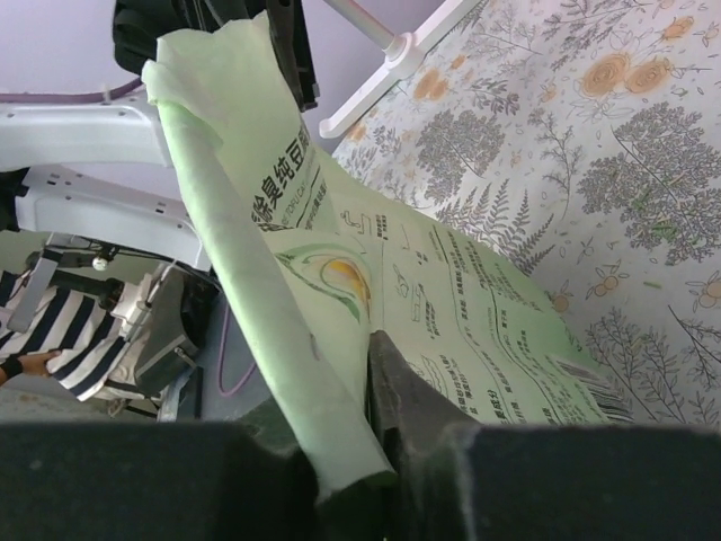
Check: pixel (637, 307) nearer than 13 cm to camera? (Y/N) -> N
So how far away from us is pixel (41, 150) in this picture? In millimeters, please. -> 430
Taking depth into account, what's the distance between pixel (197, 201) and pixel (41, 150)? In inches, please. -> 16.4
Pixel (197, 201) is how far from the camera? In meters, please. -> 0.108
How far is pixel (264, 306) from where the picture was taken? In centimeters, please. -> 9.4
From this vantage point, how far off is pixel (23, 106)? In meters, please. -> 0.411
